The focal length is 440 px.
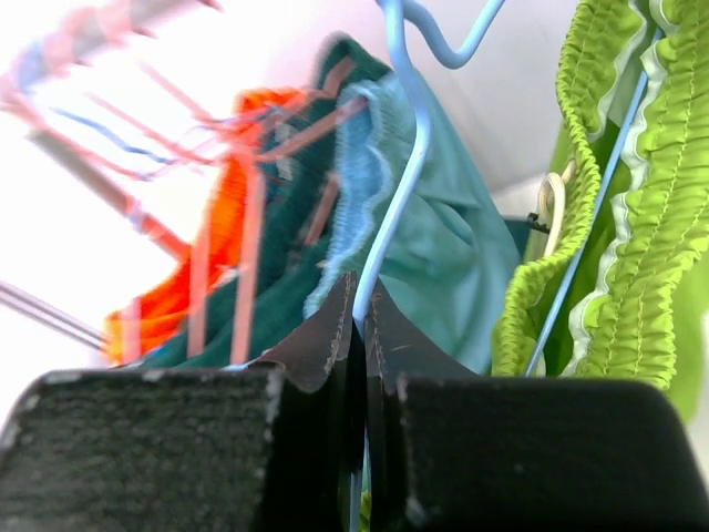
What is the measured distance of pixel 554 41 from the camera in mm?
538

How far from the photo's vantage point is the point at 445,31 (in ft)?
1.697

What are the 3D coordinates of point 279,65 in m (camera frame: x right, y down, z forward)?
(-0.109, -0.219, 0.527)

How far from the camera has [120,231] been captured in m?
0.677

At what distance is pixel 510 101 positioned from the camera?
58.8cm

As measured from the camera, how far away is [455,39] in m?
0.523

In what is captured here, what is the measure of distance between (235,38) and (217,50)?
0.026 meters

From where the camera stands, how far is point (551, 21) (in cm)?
52.3

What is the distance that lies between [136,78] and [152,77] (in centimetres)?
1.9

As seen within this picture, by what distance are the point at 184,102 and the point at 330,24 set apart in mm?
208

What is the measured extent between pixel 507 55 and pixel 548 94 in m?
0.087

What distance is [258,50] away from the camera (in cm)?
51.3

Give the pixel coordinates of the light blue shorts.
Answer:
(443, 244)

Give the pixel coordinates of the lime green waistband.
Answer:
(654, 222)

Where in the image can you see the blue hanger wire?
(414, 169)

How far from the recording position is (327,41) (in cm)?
51.3

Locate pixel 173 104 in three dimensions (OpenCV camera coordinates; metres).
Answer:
(-0.250, -0.179, 0.546)
